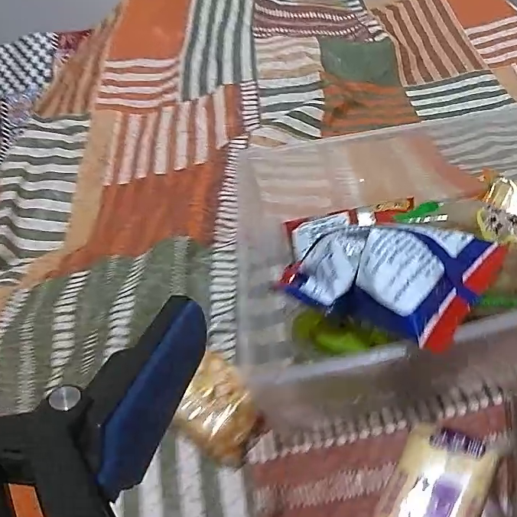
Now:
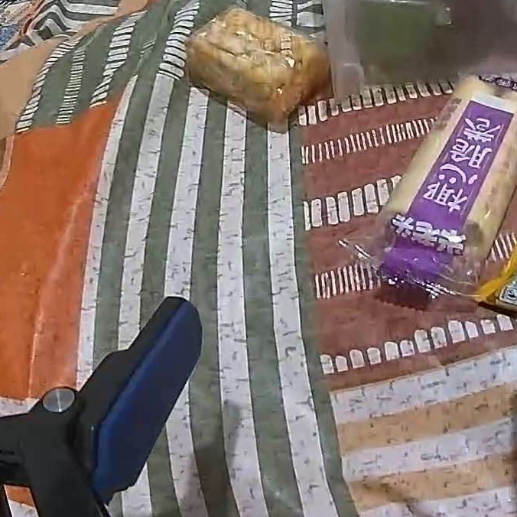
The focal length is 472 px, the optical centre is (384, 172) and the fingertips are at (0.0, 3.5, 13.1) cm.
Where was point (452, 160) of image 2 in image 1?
out of view
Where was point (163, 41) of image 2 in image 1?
[106, 330]
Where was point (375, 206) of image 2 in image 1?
out of view
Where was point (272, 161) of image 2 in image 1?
[227, 507]
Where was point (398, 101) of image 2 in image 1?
[348, 441]
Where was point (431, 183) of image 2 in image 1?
out of view
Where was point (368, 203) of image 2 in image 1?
out of view
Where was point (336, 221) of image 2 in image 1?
out of view
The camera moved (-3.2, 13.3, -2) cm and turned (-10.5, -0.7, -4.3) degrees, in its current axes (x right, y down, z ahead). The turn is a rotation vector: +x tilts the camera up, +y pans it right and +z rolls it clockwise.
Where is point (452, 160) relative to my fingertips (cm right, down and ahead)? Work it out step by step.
Same point in image 1: out of view, so can't triangulate
Depth ≈ 19.2 cm
Right of the camera = (x - centre x) * depth / focal length = (452 - 384) * 19.2 / 472 = 2.8 cm
Down from the camera = (y - centre y) * depth / focal length = (160 - 172) * 19.2 / 472 = -0.5 cm
Offset = (right, down, depth) - fingertips = (2.8, -0.5, 19.2) - (0.0, 3.5, 13.1) = (2.8, -4.0, 6.1) cm
Would the fingertips close on that exact spot? no
